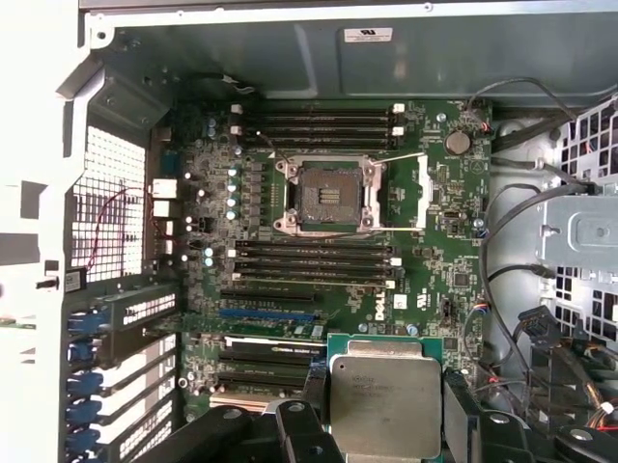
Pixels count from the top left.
(1) Find the motherboard and give the pixel. If it isn't there, say "NOT_FOUND".
Solution: (444, 280)
(2) From this vantage point, how far off is the point at (407, 286), in cm? Roughly is fine.
Solution: 35
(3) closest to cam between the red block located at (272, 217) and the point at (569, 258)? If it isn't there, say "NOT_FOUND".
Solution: NOT_FOUND
(4) Report the depth value at the point at (597, 187). In cm, please. Roughly is fine.
Solution: 29
